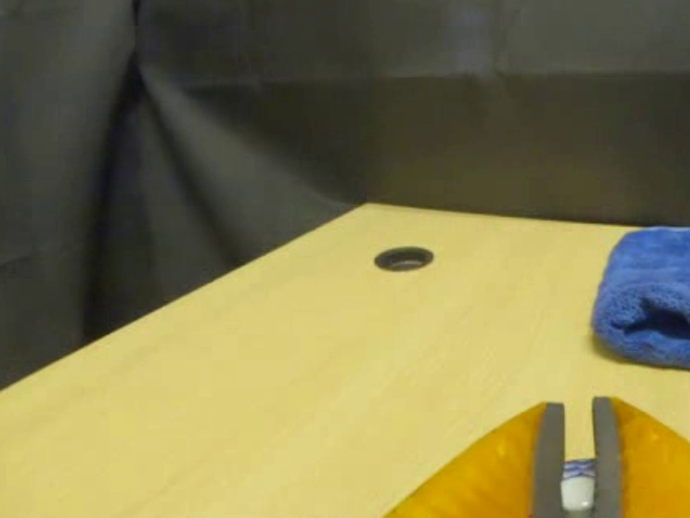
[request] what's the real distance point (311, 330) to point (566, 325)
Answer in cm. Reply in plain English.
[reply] Close to 18.9 cm.
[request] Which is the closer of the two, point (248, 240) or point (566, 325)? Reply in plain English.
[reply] Point (566, 325), by the look of it.
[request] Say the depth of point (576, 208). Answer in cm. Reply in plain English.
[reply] 51.8 cm.
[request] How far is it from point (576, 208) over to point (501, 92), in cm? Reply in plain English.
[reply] Best guess: 17.0 cm.
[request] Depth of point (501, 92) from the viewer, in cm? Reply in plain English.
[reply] Depth: 51.3 cm.
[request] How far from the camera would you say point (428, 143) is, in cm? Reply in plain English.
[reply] Depth: 59.1 cm.
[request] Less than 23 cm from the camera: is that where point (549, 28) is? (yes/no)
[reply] No.
